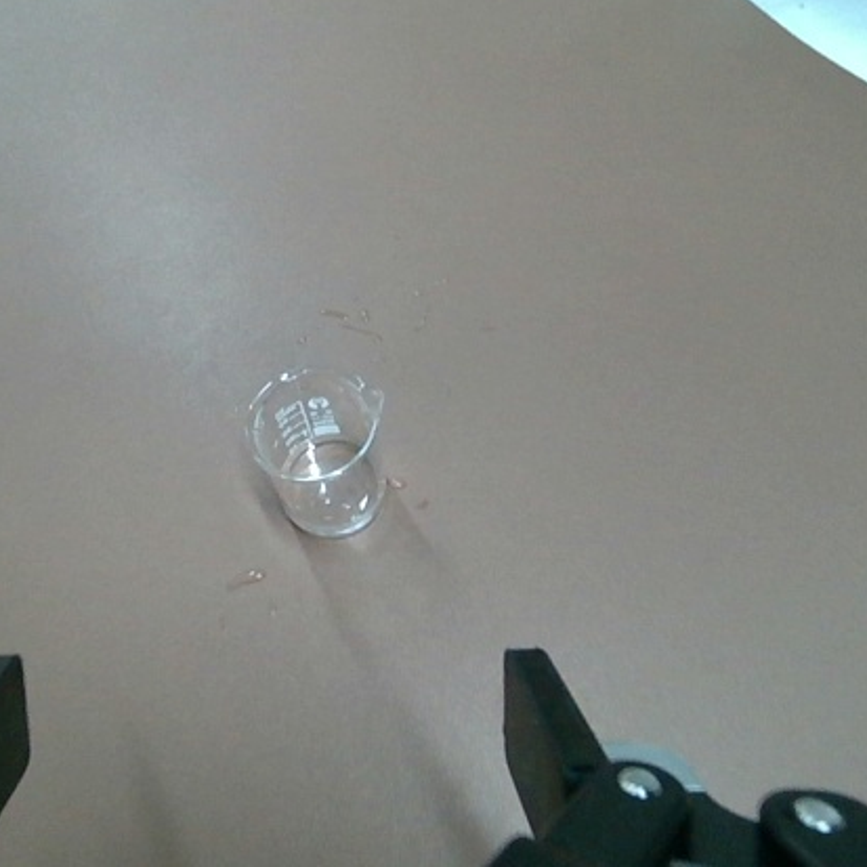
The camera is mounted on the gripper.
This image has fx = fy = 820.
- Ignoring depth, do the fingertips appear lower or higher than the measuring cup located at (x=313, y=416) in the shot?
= Lower
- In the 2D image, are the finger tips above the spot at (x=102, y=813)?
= Yes
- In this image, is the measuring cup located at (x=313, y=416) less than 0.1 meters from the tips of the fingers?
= No
